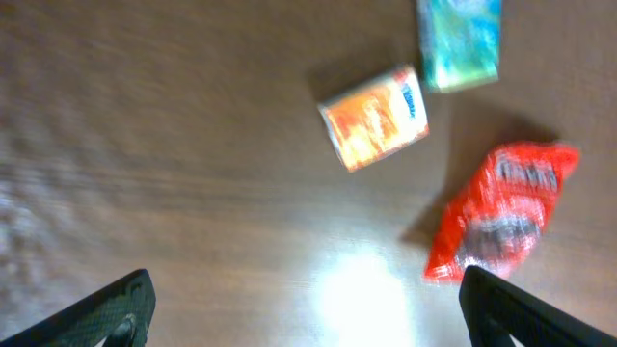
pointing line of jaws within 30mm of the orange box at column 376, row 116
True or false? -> False.
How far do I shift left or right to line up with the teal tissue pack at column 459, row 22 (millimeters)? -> Lining my fingers up with the teal tissue pack at column 459, row 22 takes a sideways move of 110mm right.
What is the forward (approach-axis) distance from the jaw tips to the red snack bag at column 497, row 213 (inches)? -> The fingertips would draw even with the red snack bag at column 497, row 213 after a forward move of 6.8in.
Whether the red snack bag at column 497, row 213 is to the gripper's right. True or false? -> True.
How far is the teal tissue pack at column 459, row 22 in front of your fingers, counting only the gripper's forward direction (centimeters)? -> Ignoring sideways offset, the teal tissue pack at column 459, row 22 is ahead of the fingertips along the gripper's pointing direction by 18.2cm.
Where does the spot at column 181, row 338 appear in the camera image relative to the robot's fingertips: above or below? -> The spot at column 181, row 338 appears below the robot's fingertips in the camera image.
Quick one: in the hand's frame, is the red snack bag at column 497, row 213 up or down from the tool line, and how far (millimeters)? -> In the end effector's frame, the vertical correction needed to align with the red snack bag at column 497, row 213 is 88mm down.
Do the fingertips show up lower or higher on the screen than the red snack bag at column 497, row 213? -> In the photo, the fingertips appear lower than the red snack bag at column 497, row 213.
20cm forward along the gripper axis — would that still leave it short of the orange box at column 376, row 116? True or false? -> False.
